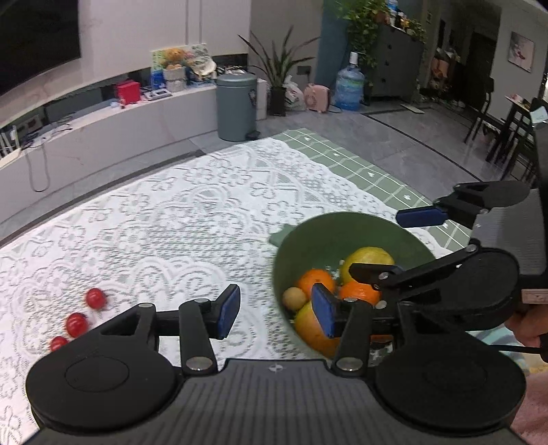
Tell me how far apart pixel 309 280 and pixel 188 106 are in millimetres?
1472

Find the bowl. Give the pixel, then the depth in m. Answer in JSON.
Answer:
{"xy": [343, 219], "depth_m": 0.306}

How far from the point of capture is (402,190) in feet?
1.63

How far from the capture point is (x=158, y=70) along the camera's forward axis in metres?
1.29

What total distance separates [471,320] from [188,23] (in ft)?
6.23

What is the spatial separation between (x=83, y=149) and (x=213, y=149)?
0.79 meters

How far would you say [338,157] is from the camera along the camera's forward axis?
22.78 inches

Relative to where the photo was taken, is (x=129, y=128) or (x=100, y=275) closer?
(x=100, y=275)

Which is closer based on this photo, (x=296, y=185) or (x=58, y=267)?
(x=58, y=267)

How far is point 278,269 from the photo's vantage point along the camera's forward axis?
0.25m

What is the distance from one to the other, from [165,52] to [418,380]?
1.80 metres

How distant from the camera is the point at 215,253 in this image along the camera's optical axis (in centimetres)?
35.1

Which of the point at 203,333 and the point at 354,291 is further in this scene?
the point at 354,291

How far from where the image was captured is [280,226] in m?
0.40

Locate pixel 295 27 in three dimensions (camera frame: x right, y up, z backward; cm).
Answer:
(16.9, 168.2, -164.5)

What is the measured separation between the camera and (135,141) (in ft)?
4.23

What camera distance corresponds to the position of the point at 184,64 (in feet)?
4.36

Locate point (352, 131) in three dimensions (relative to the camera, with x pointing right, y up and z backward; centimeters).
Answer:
(58.7, 74.1, -179.0)
